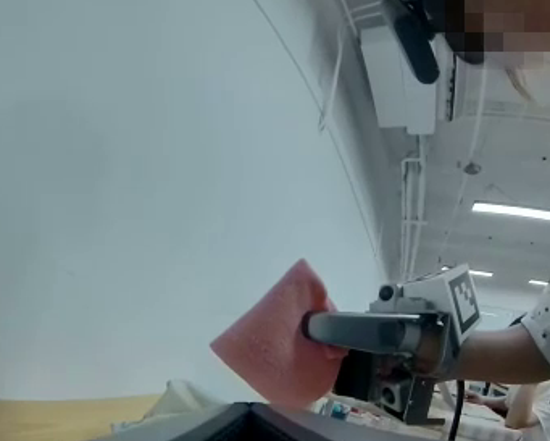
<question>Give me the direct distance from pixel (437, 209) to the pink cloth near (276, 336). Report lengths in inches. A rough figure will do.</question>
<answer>148</answer>
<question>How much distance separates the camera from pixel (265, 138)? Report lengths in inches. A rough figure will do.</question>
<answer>35</answer>
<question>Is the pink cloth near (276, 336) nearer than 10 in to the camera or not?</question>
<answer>yes</answer>
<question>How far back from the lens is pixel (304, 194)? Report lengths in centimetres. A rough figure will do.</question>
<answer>117</answer>
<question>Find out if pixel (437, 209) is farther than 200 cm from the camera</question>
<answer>yes</answer>
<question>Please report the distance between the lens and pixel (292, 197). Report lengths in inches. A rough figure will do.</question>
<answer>42</answer>
